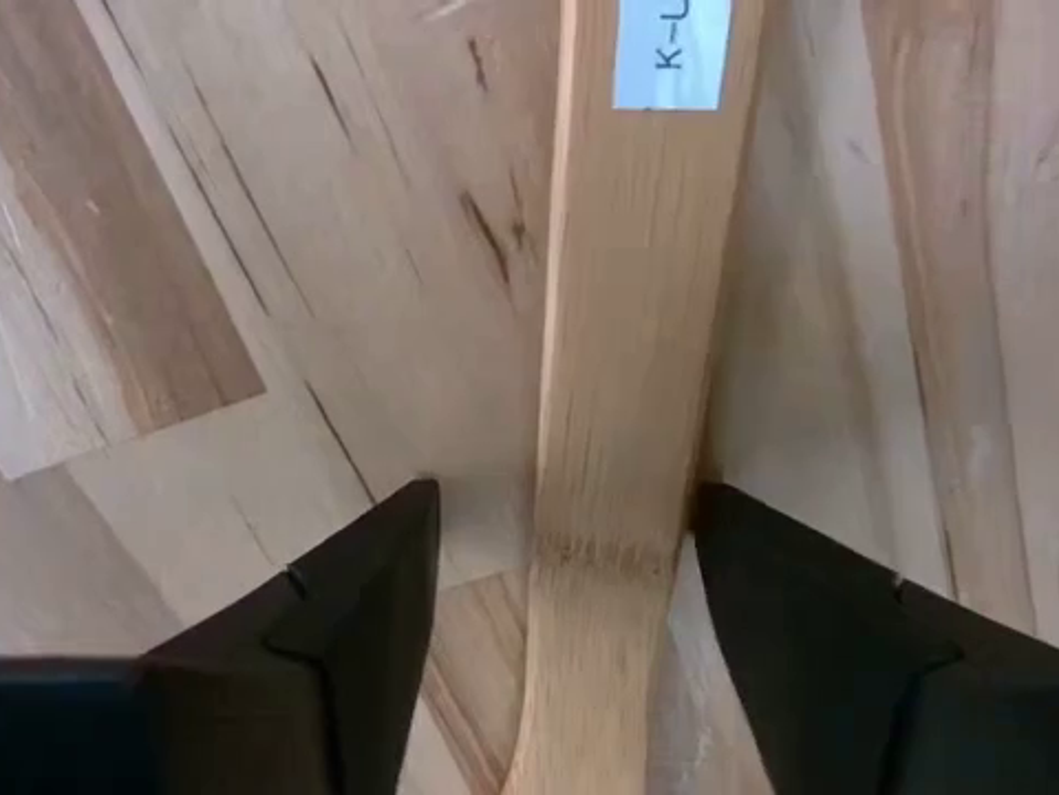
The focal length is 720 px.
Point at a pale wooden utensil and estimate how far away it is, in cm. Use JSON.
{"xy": [623, 398], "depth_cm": 9.2}
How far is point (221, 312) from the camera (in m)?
0.087
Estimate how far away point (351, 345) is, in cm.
8.9
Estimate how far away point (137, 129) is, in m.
0.079
